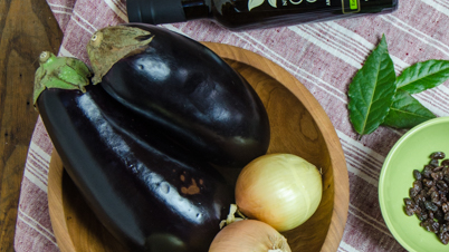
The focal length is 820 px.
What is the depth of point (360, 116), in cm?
82.0
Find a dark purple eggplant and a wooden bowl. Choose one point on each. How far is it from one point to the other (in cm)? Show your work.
Dark purple eggplant: pixel (129, 168), depth ≈ 70.3 cm
Wooden bowl: pixel (303, 241), depth ≈ 76.3 cm
Difference in the image plane ≈ 16.6 cm
Depth difference = 76.3 − 70.3 = 6.0 cm
Straight-line distance = √(difference in the image plane² + depth difference²) = √(16.6² + 6.0²) = 17.7 cm
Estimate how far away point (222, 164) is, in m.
0.757
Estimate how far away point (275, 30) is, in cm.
83.6
